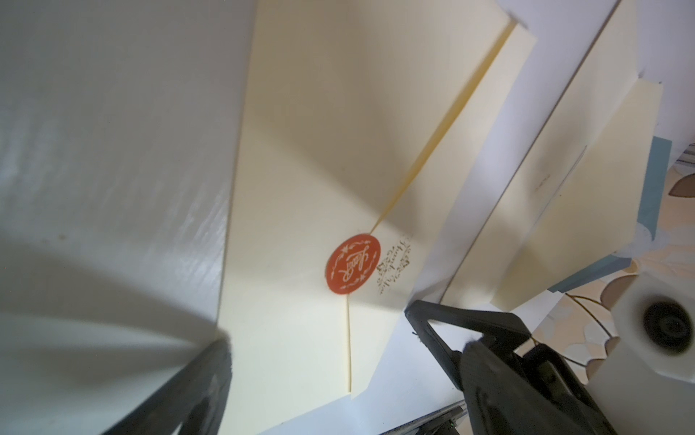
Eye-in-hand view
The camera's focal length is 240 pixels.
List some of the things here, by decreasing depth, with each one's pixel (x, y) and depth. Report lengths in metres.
1. cream envelope: [593, 215]; 0.211 m
2. cream envelope: [607, 73]; 0.160 m
3. cream envelope: [365, 122]; 0.085 m

